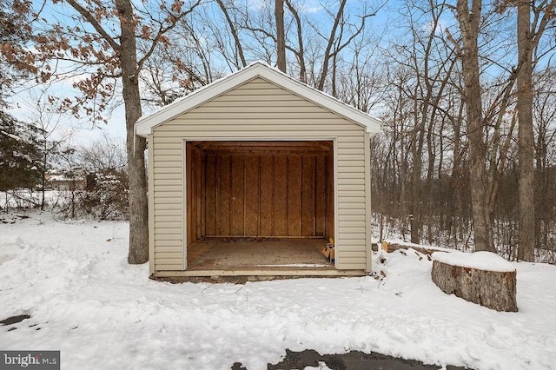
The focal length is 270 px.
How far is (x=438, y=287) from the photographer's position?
3859 mm

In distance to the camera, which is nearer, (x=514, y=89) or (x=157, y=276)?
(x=157, y=276)

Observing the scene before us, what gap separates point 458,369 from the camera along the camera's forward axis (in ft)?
7.82

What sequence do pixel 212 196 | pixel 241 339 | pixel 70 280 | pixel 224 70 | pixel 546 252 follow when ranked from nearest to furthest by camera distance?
pixel 241 339
pixel 70 280
pixel 212 196
pixel 546 252
pixel 224 70

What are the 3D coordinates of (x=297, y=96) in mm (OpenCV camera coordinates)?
(338, -1525, 4637)

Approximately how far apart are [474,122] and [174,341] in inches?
278

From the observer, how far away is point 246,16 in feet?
40.2

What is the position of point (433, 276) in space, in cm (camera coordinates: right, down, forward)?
(233, 138, 403)

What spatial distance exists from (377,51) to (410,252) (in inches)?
437

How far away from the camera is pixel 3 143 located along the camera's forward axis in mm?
8398

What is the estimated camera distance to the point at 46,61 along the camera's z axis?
5.07 m

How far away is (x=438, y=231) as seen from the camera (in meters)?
13.1

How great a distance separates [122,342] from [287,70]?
12973 mm

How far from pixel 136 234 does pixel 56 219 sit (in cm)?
627

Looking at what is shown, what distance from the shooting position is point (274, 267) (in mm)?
4762

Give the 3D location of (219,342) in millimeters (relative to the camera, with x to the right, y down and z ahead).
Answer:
(-608, 1635, 2779)

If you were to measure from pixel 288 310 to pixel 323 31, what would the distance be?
13.1 m

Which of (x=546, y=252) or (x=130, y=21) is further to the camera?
(x=546, y=252)

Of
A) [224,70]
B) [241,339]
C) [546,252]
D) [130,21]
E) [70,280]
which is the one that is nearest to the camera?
[241,339]

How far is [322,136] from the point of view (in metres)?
4.65

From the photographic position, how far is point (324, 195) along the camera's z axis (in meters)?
7.63

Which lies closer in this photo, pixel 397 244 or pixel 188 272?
pixel 188 272

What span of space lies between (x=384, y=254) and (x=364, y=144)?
2349mm
